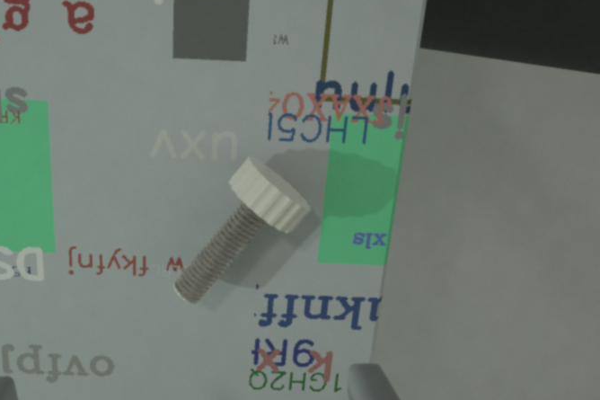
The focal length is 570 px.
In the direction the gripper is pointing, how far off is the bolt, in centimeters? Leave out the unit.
8.7

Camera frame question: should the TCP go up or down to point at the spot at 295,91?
up

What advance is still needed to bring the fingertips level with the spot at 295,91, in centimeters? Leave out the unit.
10.9

